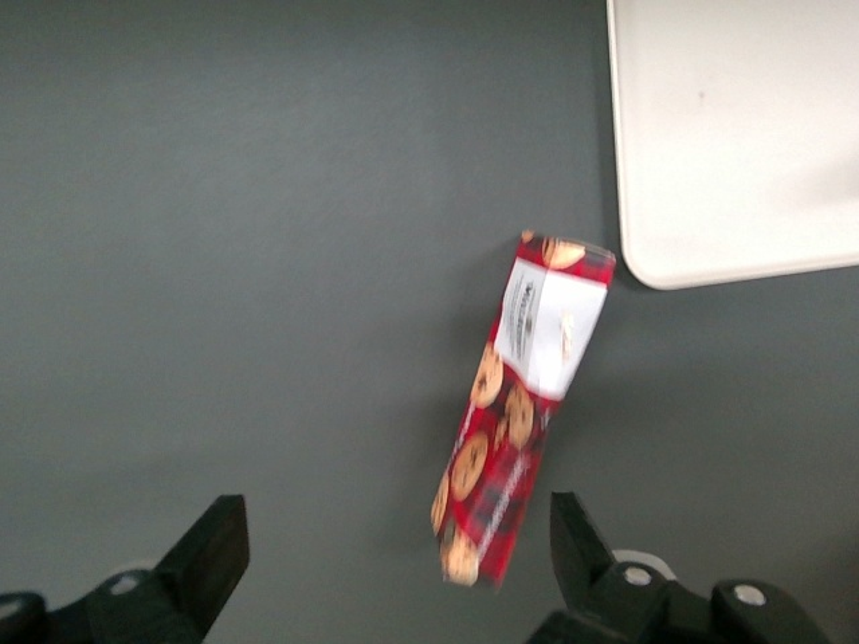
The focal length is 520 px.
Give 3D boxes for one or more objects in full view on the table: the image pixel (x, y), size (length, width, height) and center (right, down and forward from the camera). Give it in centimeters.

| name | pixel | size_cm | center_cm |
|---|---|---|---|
| red cookie box | [556, 289] | [23.3, 4.8, 8.7] | [5.5, 5.8, 36.3] |

